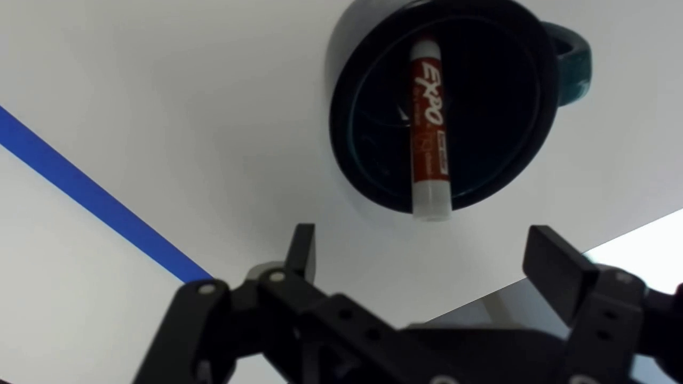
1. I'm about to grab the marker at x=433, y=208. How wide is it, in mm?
16
